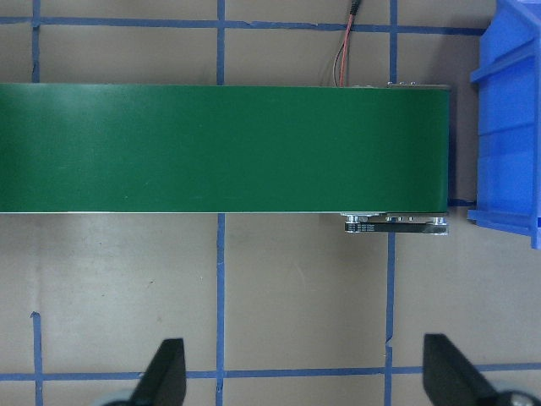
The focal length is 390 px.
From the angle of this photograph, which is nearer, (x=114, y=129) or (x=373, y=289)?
(x=114, y=129)

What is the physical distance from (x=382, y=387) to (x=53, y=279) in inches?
18.89

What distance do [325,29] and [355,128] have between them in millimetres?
163

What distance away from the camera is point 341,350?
55.3 cm

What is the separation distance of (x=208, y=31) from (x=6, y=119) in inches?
10.60

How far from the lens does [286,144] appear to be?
18.39 inches

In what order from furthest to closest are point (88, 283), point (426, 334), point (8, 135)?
point (426, 334) > point (88, 283) > point (8, 135)

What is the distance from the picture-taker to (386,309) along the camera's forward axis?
554mm

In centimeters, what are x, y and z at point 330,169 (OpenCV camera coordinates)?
(7.0, -4.0, 47.1)

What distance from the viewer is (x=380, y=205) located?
474mm

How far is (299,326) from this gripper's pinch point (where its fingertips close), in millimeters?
406

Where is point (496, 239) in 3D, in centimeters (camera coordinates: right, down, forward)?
(31.9, 5.2, 55.9)

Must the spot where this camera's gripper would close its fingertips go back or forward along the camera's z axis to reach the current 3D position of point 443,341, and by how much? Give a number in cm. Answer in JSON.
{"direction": "back", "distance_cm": 2.4}

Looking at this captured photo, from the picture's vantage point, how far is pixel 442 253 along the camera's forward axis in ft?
1.822

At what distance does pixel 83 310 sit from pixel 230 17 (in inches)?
17.46

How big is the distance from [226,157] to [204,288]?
19.1 centimetres

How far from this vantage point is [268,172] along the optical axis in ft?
1.531

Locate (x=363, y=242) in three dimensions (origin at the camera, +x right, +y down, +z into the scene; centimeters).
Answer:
(12.8, 5.5, 54.9)

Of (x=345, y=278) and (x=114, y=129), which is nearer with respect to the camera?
(x=114, y=129)

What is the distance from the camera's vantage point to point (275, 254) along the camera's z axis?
1.781 feet

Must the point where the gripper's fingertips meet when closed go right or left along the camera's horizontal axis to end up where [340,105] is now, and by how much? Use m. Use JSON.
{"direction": "right", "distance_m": 0.069}

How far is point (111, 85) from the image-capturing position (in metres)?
0.456

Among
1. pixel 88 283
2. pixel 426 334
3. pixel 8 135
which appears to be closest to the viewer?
pixel 8 135

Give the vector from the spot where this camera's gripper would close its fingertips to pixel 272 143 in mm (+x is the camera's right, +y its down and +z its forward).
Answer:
(-11, -128, 306)

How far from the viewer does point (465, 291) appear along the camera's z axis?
0.559 metres

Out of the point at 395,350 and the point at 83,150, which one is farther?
the point at 395,350

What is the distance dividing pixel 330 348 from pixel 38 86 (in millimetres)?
499
